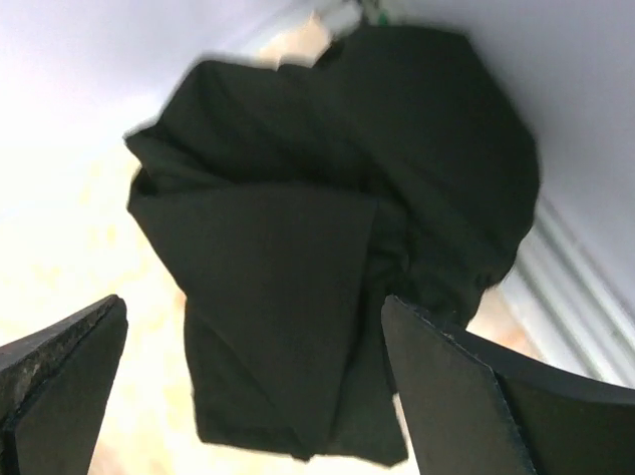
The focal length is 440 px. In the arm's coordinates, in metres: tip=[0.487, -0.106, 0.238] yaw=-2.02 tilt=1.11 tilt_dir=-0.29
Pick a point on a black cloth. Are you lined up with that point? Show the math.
Black cloth: pixel (337, 180)
Where the gripper would land if lowered straight down: (321, 320)
Gap right in the image ≈ 0.014 m
Gap up in the image ≈ 0.089 m
Image right, in the arm's axes = (cos(yaw), sin(yaw)) = (cos(-2.02), sin(-2.02)) = (-0.434, -0.901)
Image up, in the arm's axes = (-sin(yaw), cos(yaw)) = (0.901, -0.434)
Move = gap right × image right + gap up × image up = 0.014 × (-0.434, -0.901) + 0.089 × (0.901, -0.434) = (0.074, -0.051) m
Goal = tip + move = (0.487, -0.106) + (0.074, -0.051) = (0.561, -0.157) m
Length of the move = √(0.074² + (-0.051)²) = 0.090 m
Lined up (within 0.02 m)? 0.090 ≥ 0.02, so no
